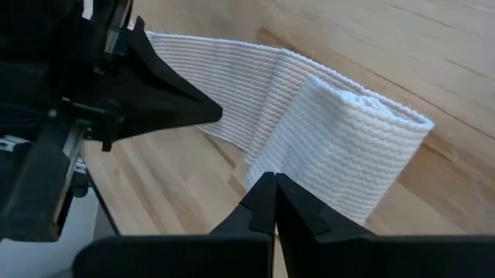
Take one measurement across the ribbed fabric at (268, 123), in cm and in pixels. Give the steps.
Actual size ≈ 8.2 cm
Opposite edges: (249, 164), (301, 56)
Size in the image = √((301 − 249)² + (164 − 56)²) = 120 px
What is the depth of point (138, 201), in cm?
32.0
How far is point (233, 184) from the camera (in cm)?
20.3
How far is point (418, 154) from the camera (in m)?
0.118
